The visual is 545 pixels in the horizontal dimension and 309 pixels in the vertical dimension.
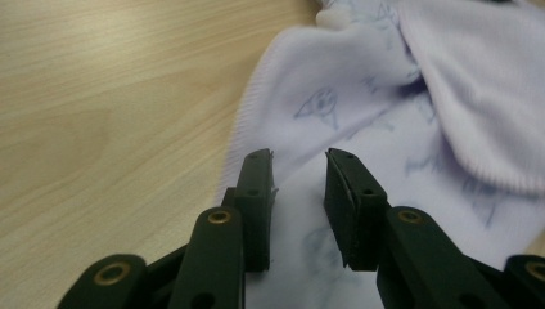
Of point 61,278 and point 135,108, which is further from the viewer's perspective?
point 135,108

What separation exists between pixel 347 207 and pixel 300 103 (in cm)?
7.4

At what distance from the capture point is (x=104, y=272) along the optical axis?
0.182 feet

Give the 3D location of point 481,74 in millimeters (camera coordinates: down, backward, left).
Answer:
(-53, -181, -137)

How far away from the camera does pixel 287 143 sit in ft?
0.422

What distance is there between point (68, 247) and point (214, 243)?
0.260ft

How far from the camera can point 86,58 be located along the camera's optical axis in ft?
0.490

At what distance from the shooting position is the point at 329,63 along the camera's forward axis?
14.5cm

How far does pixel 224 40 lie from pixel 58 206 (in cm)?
13.3

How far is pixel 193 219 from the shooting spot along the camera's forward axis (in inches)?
4.79

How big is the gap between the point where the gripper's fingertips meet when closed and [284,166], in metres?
0.012

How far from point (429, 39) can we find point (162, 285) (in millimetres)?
215

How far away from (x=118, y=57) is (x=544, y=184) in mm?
242

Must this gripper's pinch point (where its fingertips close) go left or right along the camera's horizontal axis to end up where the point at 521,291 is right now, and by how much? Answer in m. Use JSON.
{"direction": "right", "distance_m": 0.038}

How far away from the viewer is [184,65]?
16.5cm

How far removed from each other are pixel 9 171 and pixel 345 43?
0.538ft

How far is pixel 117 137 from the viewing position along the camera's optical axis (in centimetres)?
13.1

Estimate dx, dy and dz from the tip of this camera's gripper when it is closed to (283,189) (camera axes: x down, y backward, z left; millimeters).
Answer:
(7, -5, 5)

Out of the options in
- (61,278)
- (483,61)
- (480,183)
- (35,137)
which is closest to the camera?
(61,278)

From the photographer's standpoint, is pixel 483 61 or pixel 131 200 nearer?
pixel 131 200

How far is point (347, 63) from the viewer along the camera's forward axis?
5.99 inches

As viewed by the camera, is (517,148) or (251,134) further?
(517,148)

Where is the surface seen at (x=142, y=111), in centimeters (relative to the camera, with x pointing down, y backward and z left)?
(-2.2, -14.2, 6.7)

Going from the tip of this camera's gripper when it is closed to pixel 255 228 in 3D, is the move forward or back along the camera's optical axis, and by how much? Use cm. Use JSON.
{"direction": "back", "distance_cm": 3.7}

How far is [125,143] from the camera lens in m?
0.131

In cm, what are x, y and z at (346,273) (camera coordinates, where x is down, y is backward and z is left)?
(4.2, -9.9, -2.6)

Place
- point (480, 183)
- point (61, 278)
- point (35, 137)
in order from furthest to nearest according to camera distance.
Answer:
point (480, 183) > point (35, 137) > point (61, 278)
